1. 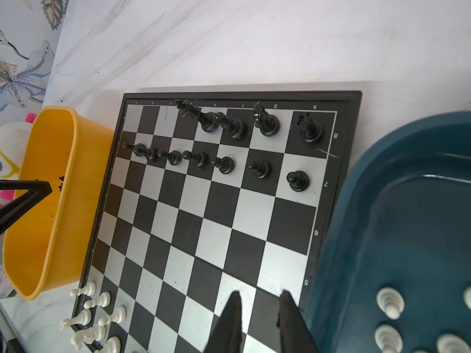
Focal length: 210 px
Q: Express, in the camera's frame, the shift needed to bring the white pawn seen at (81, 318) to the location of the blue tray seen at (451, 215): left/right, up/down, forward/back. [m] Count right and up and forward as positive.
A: [0.35, 0.15, -0.13]
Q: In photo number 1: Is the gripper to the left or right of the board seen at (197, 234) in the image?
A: right
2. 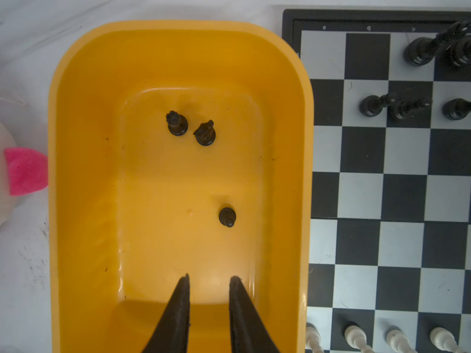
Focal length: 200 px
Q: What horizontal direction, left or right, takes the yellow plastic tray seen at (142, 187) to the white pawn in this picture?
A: right
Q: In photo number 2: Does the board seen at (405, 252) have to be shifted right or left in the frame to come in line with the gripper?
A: left
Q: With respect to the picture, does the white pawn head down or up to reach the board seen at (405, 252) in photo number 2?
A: up
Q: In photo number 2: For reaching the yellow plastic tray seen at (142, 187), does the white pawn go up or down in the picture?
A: up
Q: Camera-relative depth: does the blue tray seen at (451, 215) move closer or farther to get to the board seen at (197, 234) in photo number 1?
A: farther
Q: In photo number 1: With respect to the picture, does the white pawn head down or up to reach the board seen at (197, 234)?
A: up
